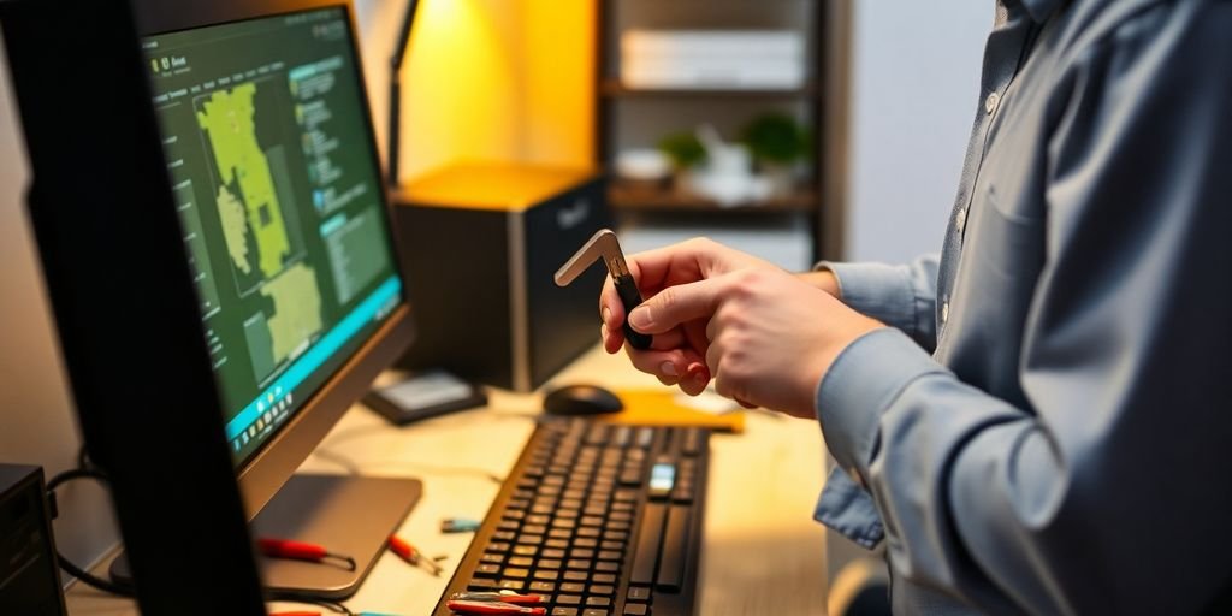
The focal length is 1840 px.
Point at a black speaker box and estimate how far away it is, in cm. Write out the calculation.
Position in the image: (501, 270)
Opposite edges: (493, 383), (505, 164)
Size in pixels = √((505 − 493)² + (383 − 164)²) = 219 px
Actual size ≈ 22.6 cm
Depth = focal length × actual size / size in pixels = 1840 × 22.6 / 219 = 189.9 cm
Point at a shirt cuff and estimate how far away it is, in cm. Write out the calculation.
Position in the image: (866, 394)
Opposite edges: (831, 455), (901, 331)
Size in pixels = √((901 − 831)² + (455 − 331)²) = 142 px
Actual size ≈ 9.2 cm
Depth = focal length × actual size / size in pixels = 1840 × 9.2 / 142 = 119.2 cm
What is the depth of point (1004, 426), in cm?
114.4
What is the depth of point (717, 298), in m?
1.30
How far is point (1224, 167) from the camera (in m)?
1.07
